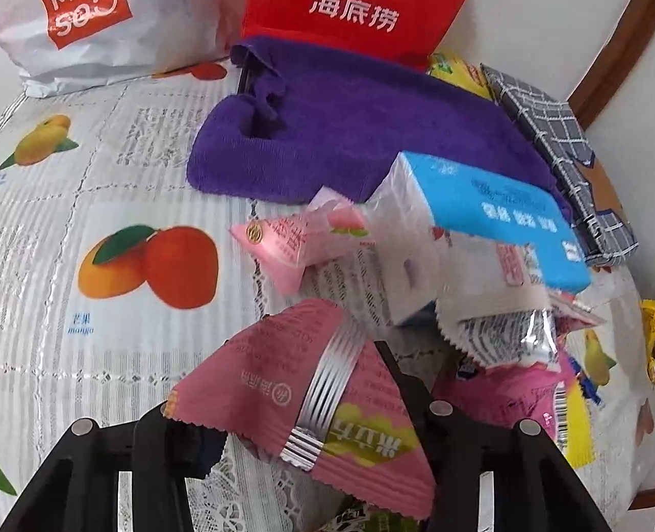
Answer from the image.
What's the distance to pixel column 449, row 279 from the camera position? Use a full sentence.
Looking through the camera, pixel column 449, row 279 is about 0.117 meters away.
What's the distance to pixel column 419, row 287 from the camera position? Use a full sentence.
Looking through the camera, pixel column 419, row 287 is about 0.150 meters away.
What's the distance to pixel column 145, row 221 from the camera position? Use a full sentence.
Looking through the camera, pixel column 145, row 221 is about 0.162 meters away.
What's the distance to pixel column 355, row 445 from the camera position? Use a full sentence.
Looking through the camera, pixel column 355, row 445 is about 0.063 meters away.
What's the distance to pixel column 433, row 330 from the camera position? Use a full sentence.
Looking through the camera, pixel column 433, row 330 is about 0.177 meters away.
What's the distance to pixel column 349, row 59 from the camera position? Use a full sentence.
Looking through the camera, pixel column 349, row 59 is about 0.297 meters away.
